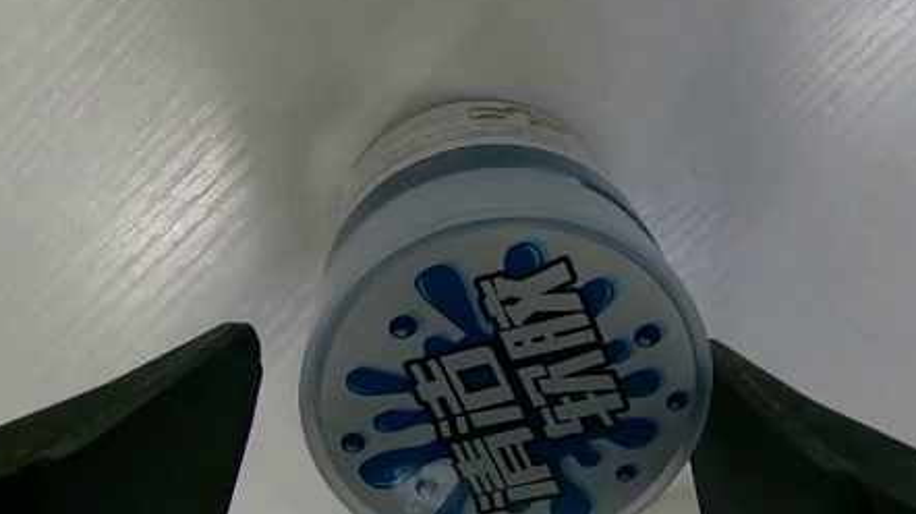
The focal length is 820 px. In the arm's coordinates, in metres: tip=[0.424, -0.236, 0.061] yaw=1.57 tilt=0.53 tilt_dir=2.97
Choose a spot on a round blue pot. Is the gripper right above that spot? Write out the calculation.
Round blue pot: at (498, 386)
Going straight down, the gripper lands at: (464, 349)
Offset right in the image ≈ 0.003 m
Offset up in the image ≈ 0.007 m (as if seen from straight overhead; perspective puts the point's pixel below the landing spot)
Image right, in the arm's axes = (cos(yaw), sin(yaw)) = (cos(1.57), sin(1.57)) = (0.001, 1.000)
Image up, in the arm's axes = (-sin(yaw), cos(yaw)) = (-1.000, 0.001)
Move = offset right · image right + offset up · image up = 0.003 · (0.001, 1.000) + 0.007 · (-1.000, 0.001) = (-0.007, 0.003) m
Target = tip + move = (0.424, -0.236) + (-0.007, 0.003) = (0.417, -0.233) m
Length of the move = √((-0.007)² + 0.003²) = 0.008 m
Lined up (within 0.02 m)? 0.008 < 0.02, so yes
